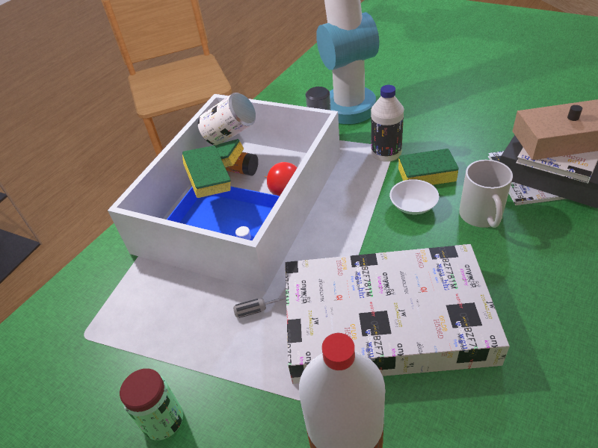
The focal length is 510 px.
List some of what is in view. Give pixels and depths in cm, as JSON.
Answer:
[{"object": "sponge", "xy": [206, 171], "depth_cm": 98.2}, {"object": "bowl", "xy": [414, 196], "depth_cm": 103.4}, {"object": "can", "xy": [226, 119], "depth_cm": 103.0}, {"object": "mug", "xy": [485, 198], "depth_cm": 91.2}]

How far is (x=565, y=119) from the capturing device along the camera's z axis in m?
0.959

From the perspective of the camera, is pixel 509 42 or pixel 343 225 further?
pixel 509 42

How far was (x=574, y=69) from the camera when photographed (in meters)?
1.309

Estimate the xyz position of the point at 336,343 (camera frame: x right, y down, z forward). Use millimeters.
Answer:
(34, 109, 467)

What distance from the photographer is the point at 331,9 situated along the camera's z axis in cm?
108.7

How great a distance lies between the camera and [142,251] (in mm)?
977

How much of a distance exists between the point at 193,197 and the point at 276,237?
0.269m

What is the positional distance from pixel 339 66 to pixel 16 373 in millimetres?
875

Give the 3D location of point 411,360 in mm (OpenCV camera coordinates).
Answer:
(164, 199, 740)

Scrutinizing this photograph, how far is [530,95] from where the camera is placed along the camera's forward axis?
124.7 centimetres

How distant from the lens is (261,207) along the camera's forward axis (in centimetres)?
105.1

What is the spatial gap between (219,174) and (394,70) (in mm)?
671

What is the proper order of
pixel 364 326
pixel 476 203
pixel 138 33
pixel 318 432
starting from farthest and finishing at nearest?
pixel 138 33, pixel 476 203, pixel 364 326, pixel 318 432

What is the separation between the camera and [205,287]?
0.925 m

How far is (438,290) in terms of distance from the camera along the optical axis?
2.634 feet

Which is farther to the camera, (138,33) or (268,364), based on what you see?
(138,33)

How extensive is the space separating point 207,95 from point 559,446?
1.996 meters
